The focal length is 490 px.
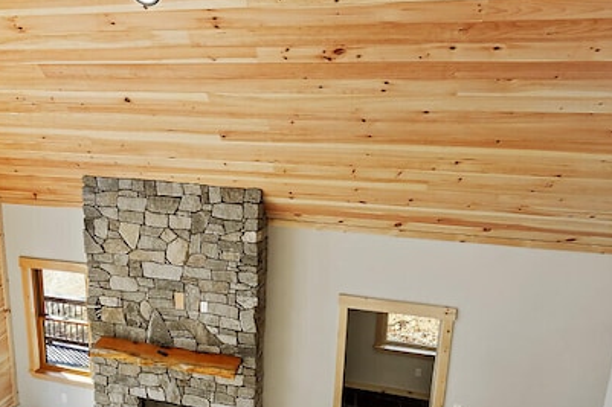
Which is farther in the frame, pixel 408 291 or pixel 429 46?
pixel 408 291

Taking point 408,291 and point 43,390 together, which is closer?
point 408,291

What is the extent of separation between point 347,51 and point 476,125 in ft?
3.45

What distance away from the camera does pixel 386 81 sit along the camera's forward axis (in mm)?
2895

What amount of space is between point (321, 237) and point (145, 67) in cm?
248

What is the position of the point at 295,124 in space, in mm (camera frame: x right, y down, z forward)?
(-83, -543, 3357)

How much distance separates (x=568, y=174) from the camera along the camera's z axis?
3660 millimetres

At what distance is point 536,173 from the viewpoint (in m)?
3.68

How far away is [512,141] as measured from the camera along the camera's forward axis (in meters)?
3.34

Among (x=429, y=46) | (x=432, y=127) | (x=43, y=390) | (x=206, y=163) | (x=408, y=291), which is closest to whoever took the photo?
(x=429, y=46)

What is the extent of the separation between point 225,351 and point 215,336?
17 centimetres

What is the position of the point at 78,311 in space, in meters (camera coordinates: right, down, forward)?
(-2.71, 1.29, 5.60)

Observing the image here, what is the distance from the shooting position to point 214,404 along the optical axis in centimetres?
493

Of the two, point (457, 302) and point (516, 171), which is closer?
point (516, 171)

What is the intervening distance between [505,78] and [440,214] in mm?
1740

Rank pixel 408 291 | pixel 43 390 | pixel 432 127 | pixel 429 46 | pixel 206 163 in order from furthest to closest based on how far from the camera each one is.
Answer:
1. pixel 43 390
2. pixel 408 291
3. pixel 206 163
4. pixel 432 127
5. pixel 429 46

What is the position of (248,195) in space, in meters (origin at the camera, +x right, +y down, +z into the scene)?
(-0.53, -0.07, 4.40)

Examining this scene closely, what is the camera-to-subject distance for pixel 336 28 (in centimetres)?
254

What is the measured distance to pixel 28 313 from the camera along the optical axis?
551 cm

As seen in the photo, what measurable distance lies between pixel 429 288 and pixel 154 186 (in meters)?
2.76

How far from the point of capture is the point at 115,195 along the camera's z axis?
4634 millimetres

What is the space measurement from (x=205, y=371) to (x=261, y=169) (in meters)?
2.04

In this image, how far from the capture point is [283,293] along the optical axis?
16.4 ft
